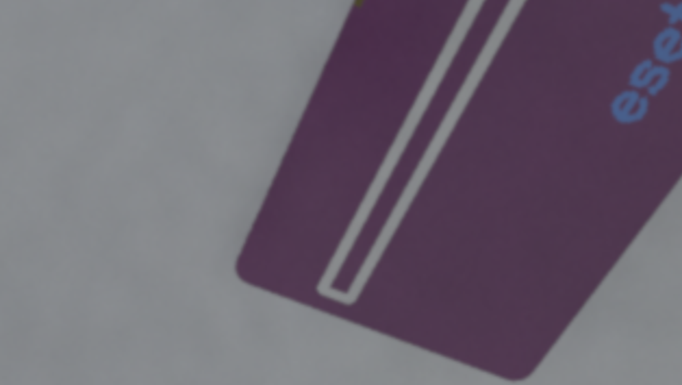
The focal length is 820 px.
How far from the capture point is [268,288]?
0.131 m

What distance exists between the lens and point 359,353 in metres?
0.138

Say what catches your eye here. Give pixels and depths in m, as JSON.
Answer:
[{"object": "card", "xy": [535, 88], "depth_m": 0.114}]

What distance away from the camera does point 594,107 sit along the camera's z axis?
11.5 centimetres

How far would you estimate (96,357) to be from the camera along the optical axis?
140mm
